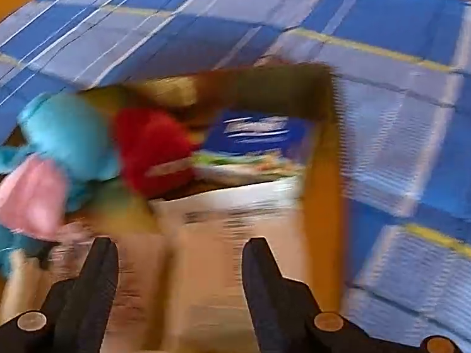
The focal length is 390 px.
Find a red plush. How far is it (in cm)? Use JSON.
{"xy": [154, 143], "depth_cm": 27.6}
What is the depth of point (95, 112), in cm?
29.6
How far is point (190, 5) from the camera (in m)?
0.482
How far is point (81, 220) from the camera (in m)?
0.291
